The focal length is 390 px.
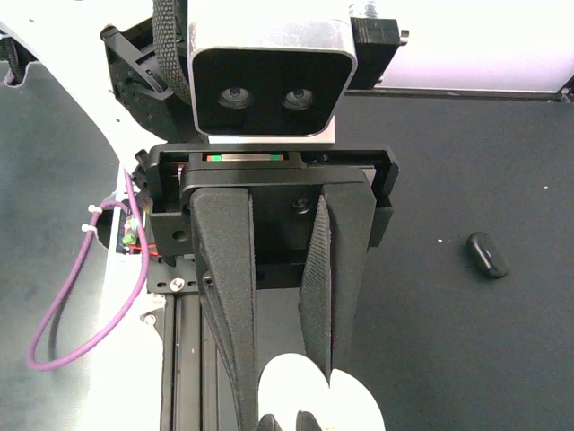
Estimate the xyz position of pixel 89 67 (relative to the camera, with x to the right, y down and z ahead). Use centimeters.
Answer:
(-17.1, -12.7, 32.9)

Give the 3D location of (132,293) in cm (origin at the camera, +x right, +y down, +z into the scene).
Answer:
(-16.6, 8.3, 41.2)

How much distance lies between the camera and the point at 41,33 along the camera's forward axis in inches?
12.68

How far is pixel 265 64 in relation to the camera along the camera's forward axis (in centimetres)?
9.9

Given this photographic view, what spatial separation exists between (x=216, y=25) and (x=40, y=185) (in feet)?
1.656

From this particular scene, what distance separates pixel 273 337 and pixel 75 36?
354mm

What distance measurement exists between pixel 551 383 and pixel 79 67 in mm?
612

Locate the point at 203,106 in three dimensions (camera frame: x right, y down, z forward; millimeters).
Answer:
(-25, -32, 115)

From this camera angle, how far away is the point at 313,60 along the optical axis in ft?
0.329

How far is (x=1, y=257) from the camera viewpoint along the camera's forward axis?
444 millimetres

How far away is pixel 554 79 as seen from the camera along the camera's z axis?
0.772 metres

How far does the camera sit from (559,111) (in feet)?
2.362

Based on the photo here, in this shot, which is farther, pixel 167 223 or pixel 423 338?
pixel 423 338

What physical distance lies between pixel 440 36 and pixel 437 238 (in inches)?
13.78

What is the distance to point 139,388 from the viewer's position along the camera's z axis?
399mm

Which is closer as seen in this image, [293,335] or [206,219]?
[206,219]

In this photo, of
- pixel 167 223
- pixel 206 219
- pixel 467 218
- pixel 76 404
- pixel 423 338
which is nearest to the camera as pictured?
pixel 206 219

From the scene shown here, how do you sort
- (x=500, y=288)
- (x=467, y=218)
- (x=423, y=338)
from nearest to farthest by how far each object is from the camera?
(x=423, y=338) < (x=500, y=288) < (x=467, y=218)

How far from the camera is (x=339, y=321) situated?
0.429 feet

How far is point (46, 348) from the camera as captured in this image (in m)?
0.405

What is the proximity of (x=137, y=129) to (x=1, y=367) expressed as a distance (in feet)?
0.939

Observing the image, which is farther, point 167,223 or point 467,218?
point 467,218

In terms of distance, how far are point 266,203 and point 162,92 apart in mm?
133
